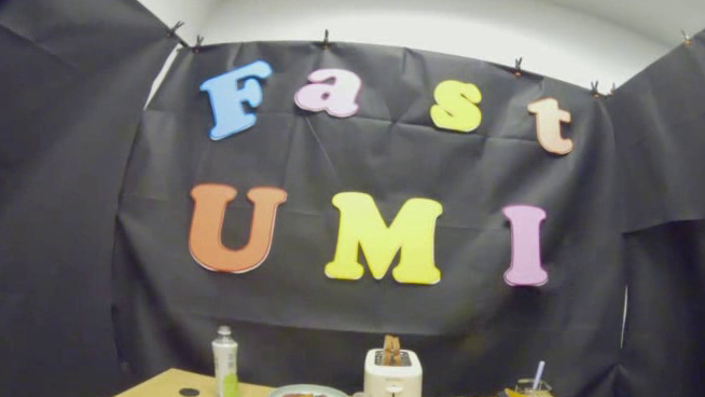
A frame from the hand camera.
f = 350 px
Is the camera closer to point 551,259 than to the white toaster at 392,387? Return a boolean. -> False
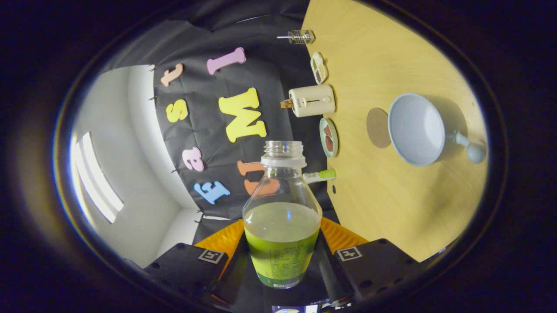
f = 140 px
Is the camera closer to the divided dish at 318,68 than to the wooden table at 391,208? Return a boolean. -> False
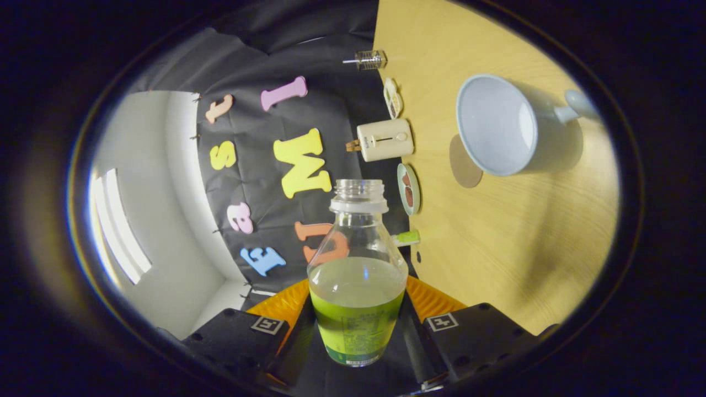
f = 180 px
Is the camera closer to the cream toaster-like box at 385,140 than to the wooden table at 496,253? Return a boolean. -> False
